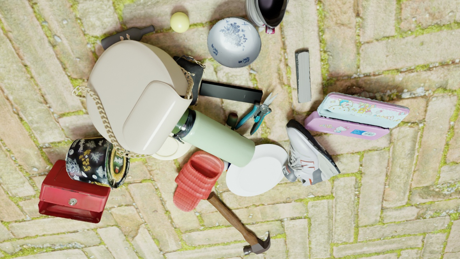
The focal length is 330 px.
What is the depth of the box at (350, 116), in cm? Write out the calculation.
Opposite edges: (304, 125), (409, 109)
True size parallel to the image plane ≈ 25.9 cm
Apparent size = √((409 − 304)² + (125 − 109)²) = 106 px
Depth = focal length × true size ÷ apparent size = 330 × 25.9 ÷ 106 = 80.6 cm
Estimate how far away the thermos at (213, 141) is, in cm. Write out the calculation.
Opposite edges: (179, 120), (251, 158)
True size parallel to the image plane ≈ 19.2 cm
Apparent size = √((251 − 179)² + (158 − 120)²) = 81 px
Depth = focal length × true size ÷ apparent size = 330 × 19.2 ÷ 81 = 78.2 cm
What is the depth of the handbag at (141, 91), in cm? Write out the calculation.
Opposite edges: (165, 51), (105, 138)
True size parallel to the image plane ≈ 21.5 cm
Apparent size = √((165 − 105)² + (138 − 51)²) = 106 px
Depth = focal length × true size ÷ apparent size = 330 × 21.5 ÷ 106 = 66.9 cm
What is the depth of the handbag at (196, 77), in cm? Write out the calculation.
Opposite edges: (178, 56), (196, 105)
True size parallel to the image plane ≈ 11.7 cm
Apparent size = √((196 − 178)² + (105 − 56)²) = 52 px
Depth = focal length × true size ÷ apparent size = 330 × 11.7 ÷ 52 = 74.2 cm
